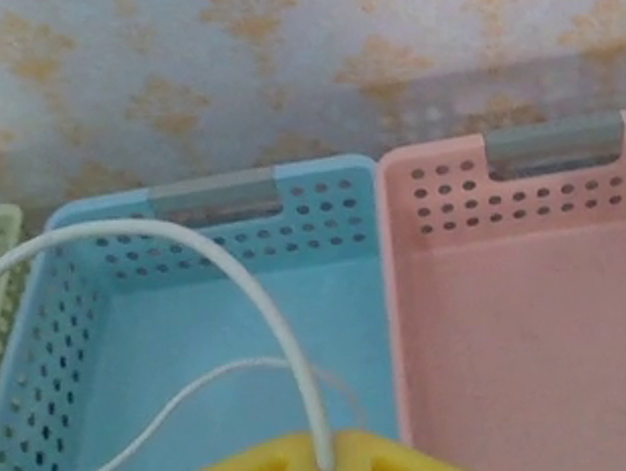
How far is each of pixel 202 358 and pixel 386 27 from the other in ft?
0.77

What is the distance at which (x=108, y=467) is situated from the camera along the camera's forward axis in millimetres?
455

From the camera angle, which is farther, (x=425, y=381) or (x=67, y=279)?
(x=67, y=279)

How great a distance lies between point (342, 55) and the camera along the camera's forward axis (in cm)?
49.1

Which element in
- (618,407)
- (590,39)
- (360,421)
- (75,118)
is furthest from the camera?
(75,118)

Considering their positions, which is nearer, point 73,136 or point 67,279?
point 67,279

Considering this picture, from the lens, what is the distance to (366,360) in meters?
0.47

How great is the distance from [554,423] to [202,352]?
214mm

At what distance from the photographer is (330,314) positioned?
1.642ft

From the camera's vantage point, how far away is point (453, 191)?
0.48 m

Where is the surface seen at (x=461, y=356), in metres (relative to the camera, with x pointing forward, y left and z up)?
(0.459, -0.086, -0.069)

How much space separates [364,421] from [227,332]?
0.366ft

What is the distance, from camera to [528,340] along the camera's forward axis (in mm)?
457

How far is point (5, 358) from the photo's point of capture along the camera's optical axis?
43.0 cm

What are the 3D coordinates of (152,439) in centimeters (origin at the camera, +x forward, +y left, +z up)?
(47.1, 9.3, -11.8)

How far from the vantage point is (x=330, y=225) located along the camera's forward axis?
0.50 m

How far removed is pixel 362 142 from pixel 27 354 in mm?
252
